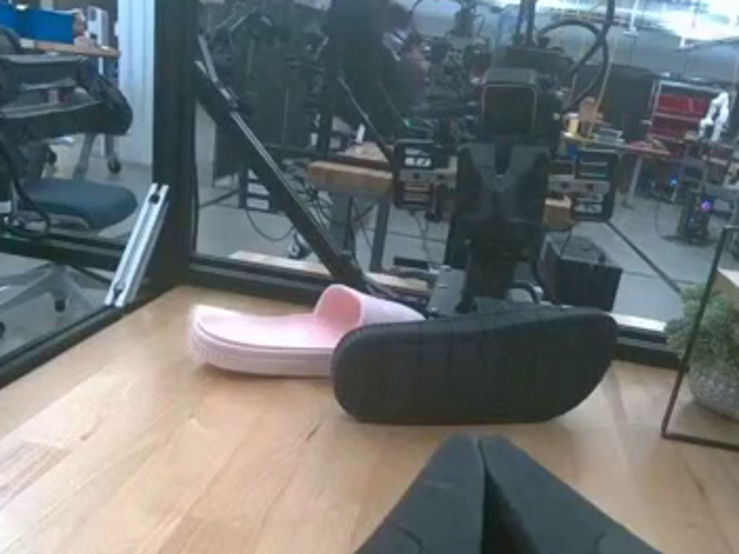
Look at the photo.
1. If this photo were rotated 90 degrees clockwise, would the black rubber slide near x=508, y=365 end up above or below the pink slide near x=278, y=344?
Below.
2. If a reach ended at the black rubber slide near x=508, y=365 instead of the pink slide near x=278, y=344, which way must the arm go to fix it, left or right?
Left.
